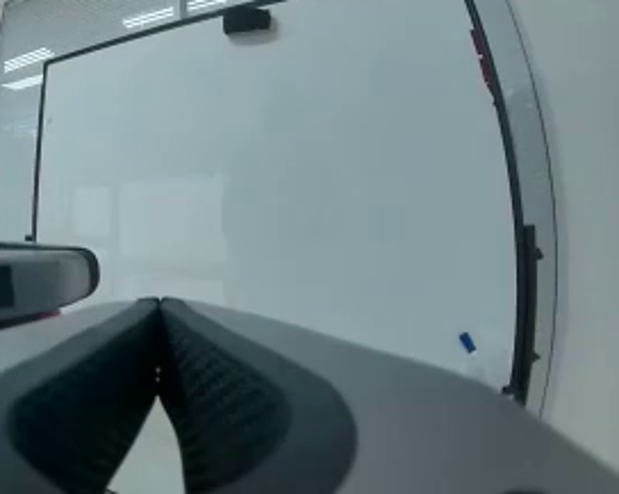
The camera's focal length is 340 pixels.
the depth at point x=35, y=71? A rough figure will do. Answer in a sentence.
The depth is 1.05 m.
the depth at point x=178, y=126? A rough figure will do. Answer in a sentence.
The depth is 0.75 m.
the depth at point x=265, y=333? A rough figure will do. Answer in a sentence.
The depth is 0.10 m.
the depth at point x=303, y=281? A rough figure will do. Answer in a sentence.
The depth is 0.77 m.
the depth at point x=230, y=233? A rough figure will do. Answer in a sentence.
The depth is 0.77 m.
